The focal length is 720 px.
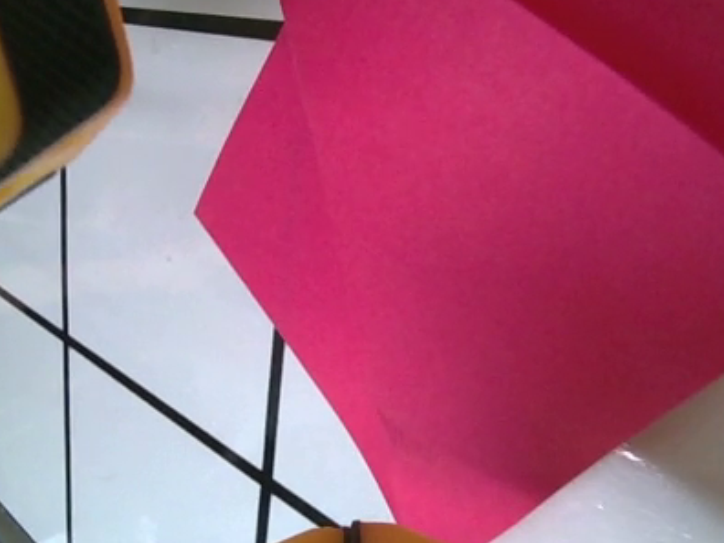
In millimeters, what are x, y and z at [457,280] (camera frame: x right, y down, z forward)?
(15, 2, 113)

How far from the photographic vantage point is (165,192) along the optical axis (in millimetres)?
180

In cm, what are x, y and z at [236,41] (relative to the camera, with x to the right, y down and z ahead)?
(-2.6, -4.9, 15.3)

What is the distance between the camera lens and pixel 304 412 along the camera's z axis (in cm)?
15.6

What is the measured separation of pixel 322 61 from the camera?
0.129m

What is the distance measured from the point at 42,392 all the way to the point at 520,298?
0.663 ft

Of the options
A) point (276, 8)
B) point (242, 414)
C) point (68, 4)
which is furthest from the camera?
point (242, 414)

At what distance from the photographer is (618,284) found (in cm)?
9.6

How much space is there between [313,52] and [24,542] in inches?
9.91

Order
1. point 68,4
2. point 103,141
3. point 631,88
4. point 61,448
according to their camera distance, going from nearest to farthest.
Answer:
point 68,4 < point 631,88 < point 103,141 < point 61,448

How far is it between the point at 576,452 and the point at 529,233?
34 millimetres

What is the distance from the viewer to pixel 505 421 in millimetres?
112

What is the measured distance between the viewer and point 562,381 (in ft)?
0.343

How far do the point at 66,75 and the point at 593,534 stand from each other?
0.328 feet

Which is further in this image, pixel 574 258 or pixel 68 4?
pixel 574 258

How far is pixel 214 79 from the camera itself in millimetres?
160

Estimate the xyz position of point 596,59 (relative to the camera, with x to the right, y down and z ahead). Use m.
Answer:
(0.030, -0.027, 0.094)

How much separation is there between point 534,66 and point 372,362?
2.22 inches

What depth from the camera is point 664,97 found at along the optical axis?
0.092 m

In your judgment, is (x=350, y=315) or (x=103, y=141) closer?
(x=350, y=315)

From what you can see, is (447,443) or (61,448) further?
(61,448)

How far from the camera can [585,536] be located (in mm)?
115

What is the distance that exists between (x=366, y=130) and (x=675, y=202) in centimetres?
5.2
